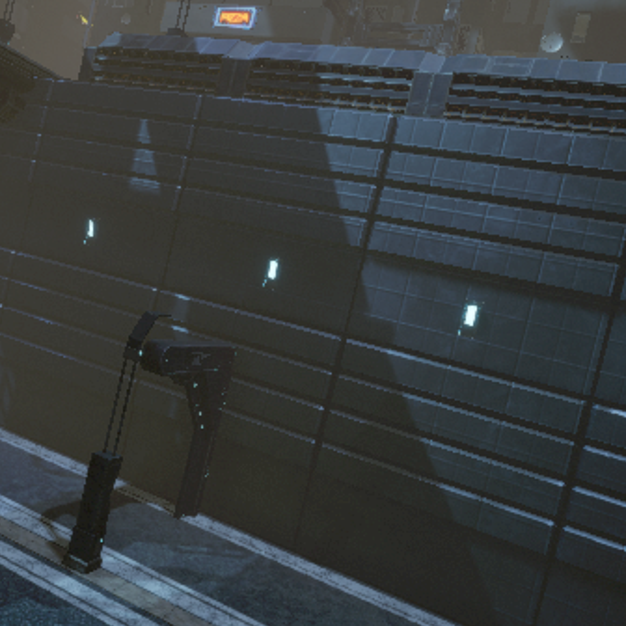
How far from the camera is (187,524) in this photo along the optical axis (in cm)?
1615

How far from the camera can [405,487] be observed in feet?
49.2

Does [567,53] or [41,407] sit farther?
[567,53]

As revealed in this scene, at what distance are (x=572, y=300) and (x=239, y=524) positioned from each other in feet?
34.5

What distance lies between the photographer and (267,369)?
1643 cm

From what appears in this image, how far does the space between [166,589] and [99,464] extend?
3055 mm

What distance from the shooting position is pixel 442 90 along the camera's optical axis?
1563 cm

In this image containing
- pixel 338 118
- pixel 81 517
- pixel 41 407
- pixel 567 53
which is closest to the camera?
pixel 81 517

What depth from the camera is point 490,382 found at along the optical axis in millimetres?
14447

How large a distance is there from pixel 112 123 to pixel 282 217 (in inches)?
271

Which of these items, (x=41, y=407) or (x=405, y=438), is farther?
(x=41, y=407)

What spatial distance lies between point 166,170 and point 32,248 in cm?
587

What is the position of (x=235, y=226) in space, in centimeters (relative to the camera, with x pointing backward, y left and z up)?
(-1724, 229, 255)

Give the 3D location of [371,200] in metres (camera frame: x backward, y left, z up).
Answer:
(-15.72, -1.51, 2.99)

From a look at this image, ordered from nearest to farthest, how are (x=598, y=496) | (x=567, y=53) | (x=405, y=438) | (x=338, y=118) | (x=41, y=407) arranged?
(x=598, y=496), (x=405, y=438), (x=338, y=118), (x=41, y=407), (x=567, y=53)

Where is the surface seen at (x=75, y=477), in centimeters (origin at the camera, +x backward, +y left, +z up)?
(-1730, 701, -482)

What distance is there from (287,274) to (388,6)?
19161mm

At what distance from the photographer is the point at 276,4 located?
92.3ft

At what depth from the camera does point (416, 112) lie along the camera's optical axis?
15834mm

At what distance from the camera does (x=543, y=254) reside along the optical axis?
1420cm

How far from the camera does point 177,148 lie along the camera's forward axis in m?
17.8

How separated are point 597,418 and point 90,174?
52.7 feet

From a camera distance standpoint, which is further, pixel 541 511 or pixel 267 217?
pixel 267 217
